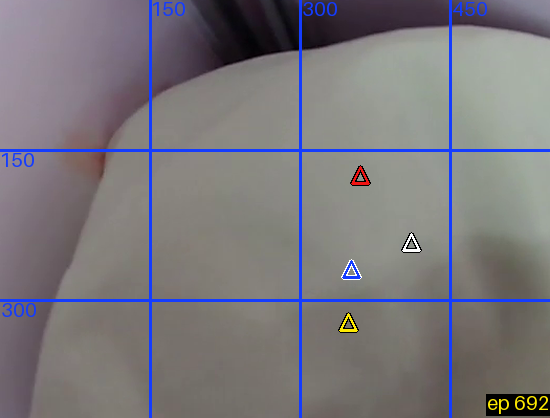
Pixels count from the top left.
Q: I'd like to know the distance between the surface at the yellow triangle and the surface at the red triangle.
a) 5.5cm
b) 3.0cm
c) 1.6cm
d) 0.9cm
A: b) 3.0cm
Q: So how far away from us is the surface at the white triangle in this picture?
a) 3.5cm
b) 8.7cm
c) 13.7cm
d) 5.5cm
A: b) 8.7cm
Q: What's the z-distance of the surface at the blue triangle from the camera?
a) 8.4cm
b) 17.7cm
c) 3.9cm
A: a) 8.4cm
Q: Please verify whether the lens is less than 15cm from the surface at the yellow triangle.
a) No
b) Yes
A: b) Yes
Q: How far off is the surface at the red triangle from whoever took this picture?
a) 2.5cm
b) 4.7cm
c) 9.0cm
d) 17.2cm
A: c) 9.0cm
